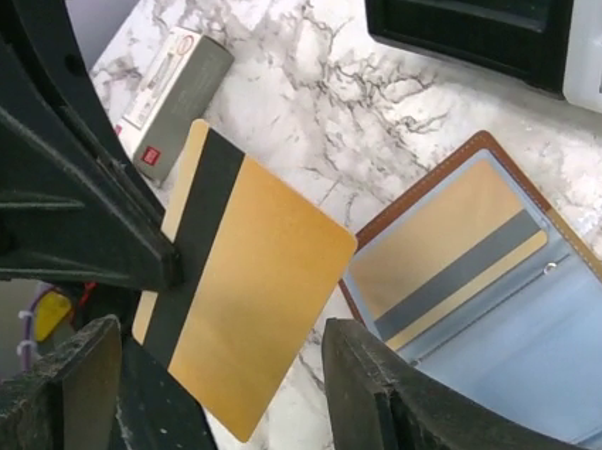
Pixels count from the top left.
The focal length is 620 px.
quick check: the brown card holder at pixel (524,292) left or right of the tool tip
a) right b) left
a

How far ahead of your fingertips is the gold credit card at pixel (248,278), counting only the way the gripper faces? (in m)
0.013 m.

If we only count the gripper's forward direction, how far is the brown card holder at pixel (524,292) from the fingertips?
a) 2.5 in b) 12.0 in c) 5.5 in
a

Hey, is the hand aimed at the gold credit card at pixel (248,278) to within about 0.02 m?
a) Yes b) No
a

